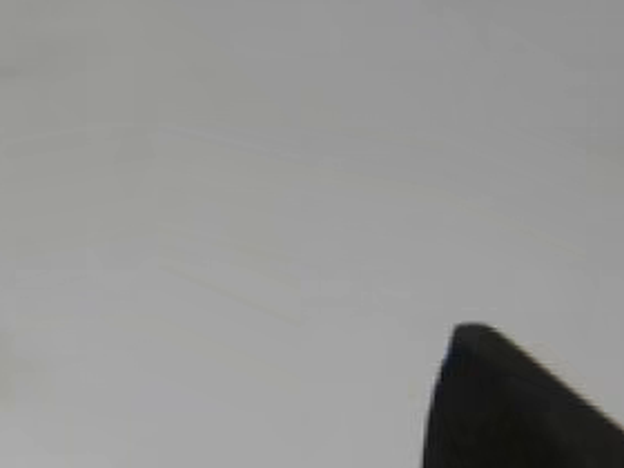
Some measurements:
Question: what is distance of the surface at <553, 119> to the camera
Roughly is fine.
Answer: roughly 447 millimeters

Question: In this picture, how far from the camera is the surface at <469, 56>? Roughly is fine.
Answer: roughly 463 millimeters

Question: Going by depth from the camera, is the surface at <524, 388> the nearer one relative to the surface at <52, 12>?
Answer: yes

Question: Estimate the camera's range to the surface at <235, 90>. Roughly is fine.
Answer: roughly 448 millimeters

